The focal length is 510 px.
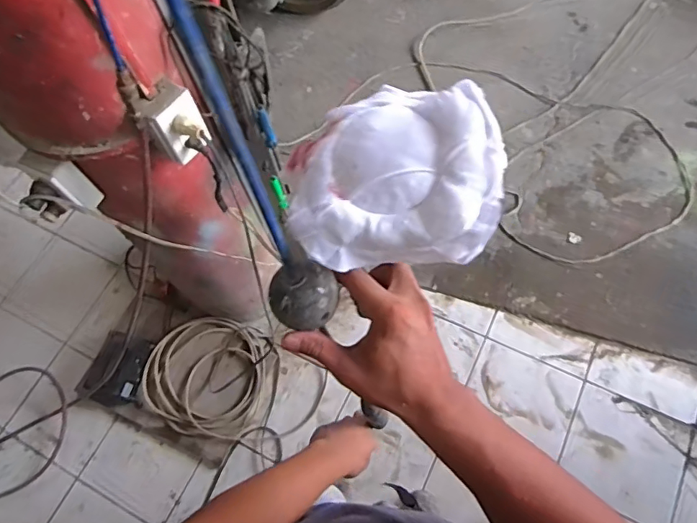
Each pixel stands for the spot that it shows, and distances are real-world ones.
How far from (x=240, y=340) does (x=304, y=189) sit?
53.32 inches

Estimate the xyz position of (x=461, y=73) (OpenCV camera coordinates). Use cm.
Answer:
(45.3, -75.0, 203.0)

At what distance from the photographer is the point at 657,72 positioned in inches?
79.02

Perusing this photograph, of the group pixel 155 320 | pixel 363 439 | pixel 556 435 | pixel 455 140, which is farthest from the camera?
pixel 155 320

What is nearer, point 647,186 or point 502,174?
point 502,174

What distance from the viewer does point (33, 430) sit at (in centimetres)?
163.2

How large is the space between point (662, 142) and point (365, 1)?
1.39 m

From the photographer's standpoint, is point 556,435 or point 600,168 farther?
point 600,168

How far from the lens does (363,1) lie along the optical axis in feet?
7.60

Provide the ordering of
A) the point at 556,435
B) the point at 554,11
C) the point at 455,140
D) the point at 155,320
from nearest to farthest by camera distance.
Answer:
the point at 455,140, the point at 556,435, the point at 155,320, the point at 554,11

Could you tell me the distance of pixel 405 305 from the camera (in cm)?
39.8

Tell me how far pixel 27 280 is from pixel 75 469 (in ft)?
2.34

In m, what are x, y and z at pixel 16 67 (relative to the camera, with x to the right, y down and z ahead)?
(-0.427, -0.249, 0.653)

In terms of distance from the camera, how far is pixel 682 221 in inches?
67.97

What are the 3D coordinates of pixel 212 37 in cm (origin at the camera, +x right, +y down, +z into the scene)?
(-20.7, -33.9, 77.0)

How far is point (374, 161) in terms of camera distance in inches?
13.94

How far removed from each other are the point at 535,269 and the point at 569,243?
6.40 inches

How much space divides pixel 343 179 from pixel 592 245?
159.8cm

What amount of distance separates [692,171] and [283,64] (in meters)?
1.66

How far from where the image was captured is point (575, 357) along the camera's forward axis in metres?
1.57

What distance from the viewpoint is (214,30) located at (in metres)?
0.77

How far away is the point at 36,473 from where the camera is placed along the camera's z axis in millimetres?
1582
